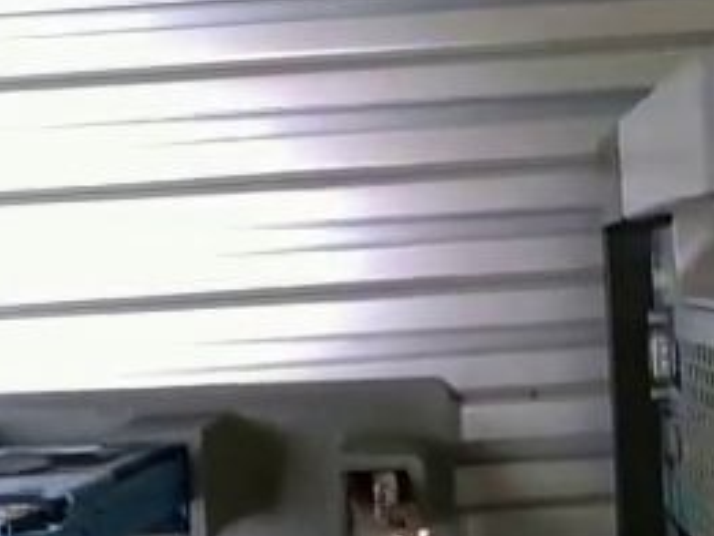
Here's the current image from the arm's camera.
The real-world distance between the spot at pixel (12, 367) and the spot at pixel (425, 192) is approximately 15.8 cm.
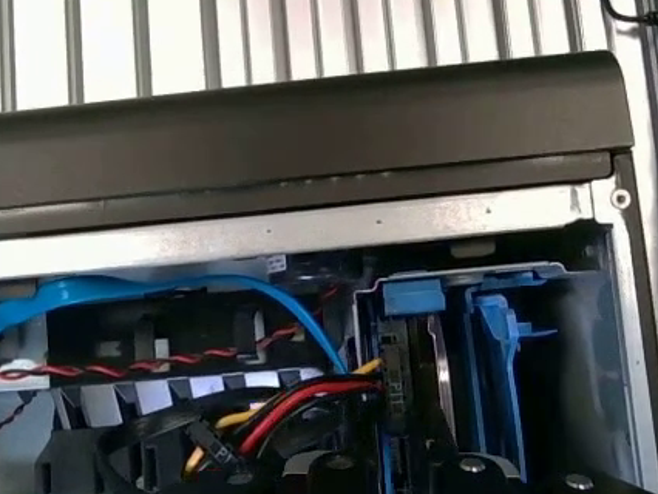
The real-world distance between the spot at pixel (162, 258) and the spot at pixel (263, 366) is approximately 7.6 cm.
